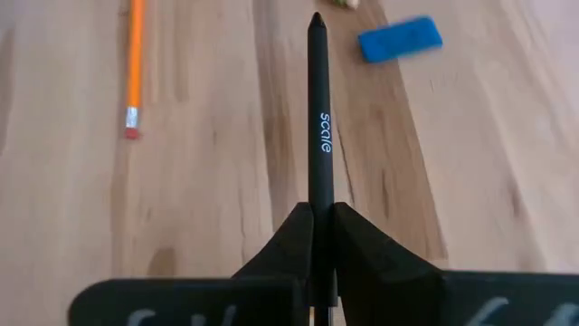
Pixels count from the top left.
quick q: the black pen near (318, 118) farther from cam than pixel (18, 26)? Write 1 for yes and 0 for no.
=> 0
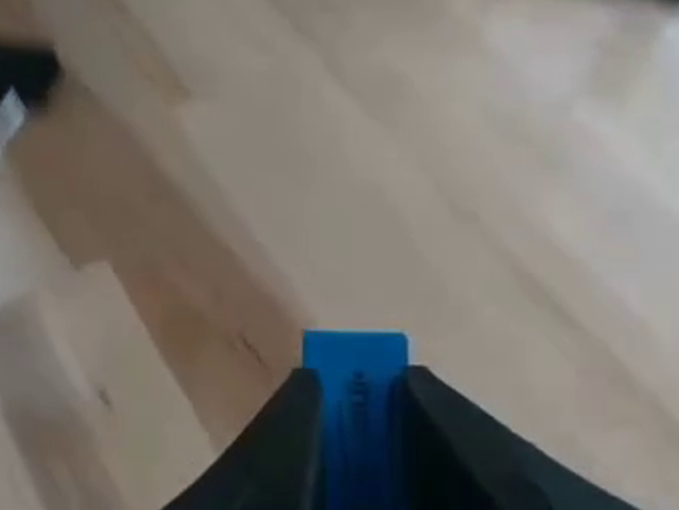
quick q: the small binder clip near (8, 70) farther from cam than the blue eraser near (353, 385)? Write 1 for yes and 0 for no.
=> 1
